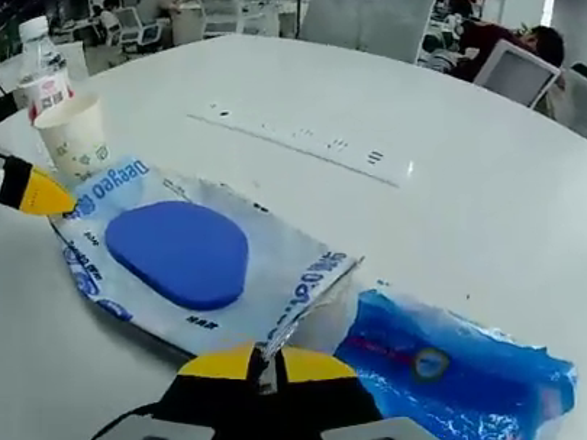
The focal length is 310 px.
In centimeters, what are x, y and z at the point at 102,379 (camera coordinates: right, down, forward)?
(-10.7, 9.5, 13.4)

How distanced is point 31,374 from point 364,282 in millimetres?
234

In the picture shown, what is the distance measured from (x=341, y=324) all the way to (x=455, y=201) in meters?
0.19

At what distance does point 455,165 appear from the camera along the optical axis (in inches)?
12.99

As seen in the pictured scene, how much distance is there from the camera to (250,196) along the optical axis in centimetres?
26.2

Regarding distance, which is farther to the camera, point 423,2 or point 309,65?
point 423,2

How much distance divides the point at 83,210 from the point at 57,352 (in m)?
0.12

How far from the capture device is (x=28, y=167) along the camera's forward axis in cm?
16.0

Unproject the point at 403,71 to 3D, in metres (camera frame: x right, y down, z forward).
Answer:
(0.275, -0.355, 0.648)

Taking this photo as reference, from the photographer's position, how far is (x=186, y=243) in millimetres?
200

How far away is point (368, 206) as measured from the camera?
10.30 inches

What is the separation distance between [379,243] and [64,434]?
251 mm

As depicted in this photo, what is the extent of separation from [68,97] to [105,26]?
4.54 meters

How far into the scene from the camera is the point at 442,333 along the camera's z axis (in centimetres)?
12.6

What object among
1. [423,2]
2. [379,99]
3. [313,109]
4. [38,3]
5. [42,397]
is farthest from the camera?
[38,3]

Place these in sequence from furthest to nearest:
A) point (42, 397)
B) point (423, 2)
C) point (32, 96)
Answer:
point (423, 2) > point (32, 96) > point (42, 397)

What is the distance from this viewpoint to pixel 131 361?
0.15 metres

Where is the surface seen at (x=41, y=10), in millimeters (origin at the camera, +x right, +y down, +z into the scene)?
(-4181, -3597, 2907)

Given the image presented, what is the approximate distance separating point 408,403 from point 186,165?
0.908 feet

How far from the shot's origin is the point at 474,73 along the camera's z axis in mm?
1090

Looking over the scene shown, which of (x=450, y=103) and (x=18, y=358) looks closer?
(x=18, y=358)

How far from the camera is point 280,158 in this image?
0.31 meters

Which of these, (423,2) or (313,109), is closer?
(313,109)
